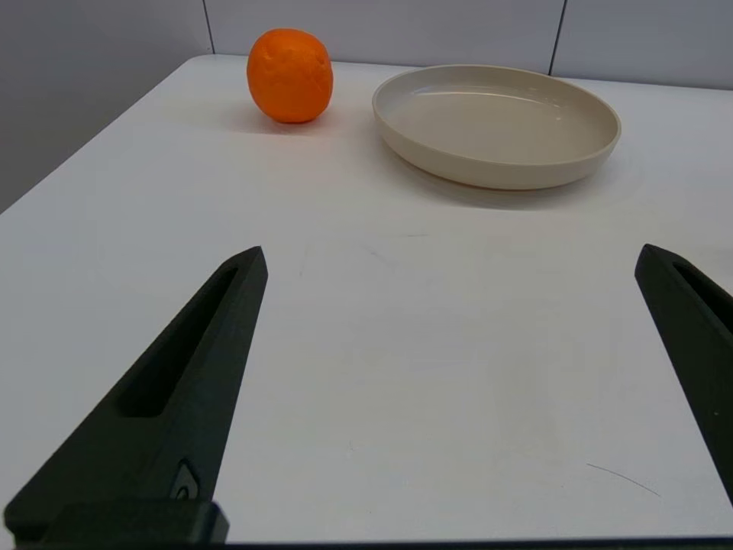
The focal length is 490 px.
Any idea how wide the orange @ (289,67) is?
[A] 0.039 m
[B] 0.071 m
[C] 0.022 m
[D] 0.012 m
B
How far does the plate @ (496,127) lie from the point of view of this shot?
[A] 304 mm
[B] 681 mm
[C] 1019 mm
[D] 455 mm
D
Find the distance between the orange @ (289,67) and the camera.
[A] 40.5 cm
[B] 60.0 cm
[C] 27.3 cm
A
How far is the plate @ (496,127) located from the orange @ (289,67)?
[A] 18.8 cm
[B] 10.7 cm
A
